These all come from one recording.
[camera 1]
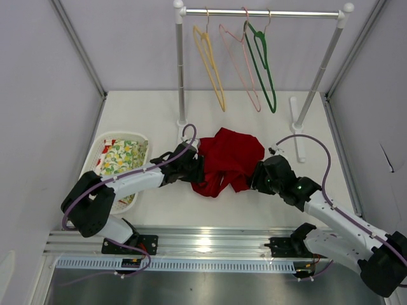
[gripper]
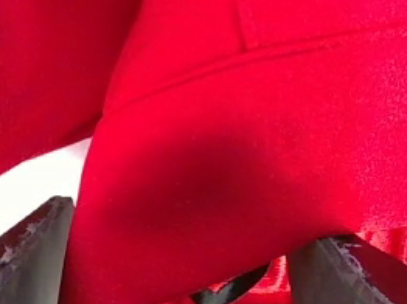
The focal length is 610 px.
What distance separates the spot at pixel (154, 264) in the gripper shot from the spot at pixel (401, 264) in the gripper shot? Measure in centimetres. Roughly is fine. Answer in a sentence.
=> I get 5 cm.
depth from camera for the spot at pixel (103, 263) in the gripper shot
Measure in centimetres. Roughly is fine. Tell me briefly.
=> 12 cm, roughly.
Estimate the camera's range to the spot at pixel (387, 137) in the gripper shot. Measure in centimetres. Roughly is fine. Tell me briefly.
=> 11 cm or so.
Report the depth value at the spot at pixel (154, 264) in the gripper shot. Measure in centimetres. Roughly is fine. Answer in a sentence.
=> Its depth is about 12 cm.
